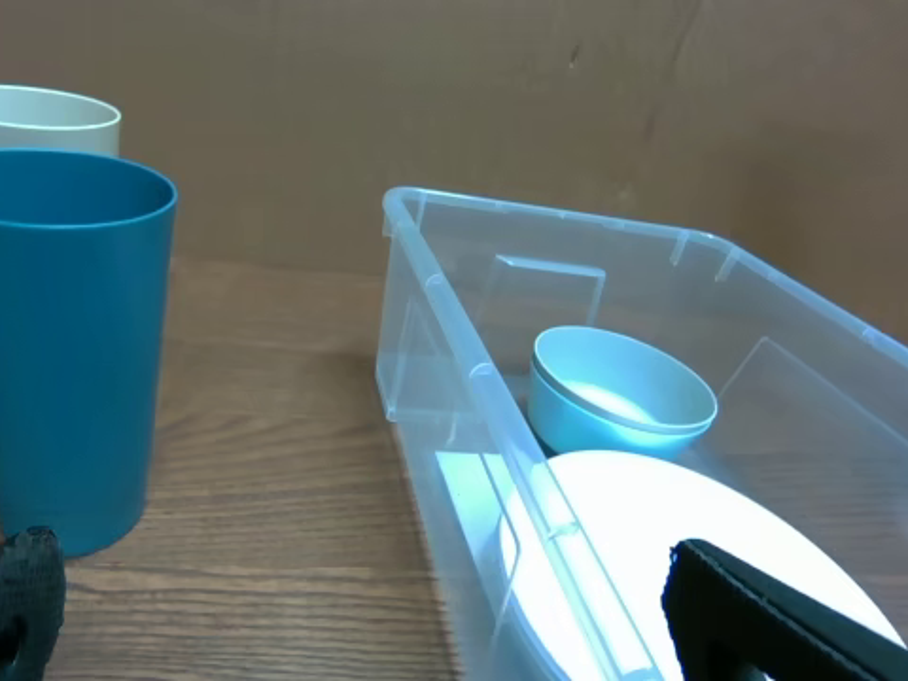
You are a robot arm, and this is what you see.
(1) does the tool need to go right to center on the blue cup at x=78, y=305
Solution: no
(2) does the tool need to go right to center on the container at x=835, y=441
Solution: yes
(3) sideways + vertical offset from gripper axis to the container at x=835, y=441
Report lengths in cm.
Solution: Shift 29.2cm to the right and 15.2cm down.
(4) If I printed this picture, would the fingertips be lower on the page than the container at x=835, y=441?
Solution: Yes.
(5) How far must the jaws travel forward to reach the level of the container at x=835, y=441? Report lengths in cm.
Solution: The container at x=835, y=441: 24.6cm.
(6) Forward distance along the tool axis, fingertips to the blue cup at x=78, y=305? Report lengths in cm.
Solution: Something like 12.7cm.
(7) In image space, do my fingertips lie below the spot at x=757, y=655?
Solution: No.
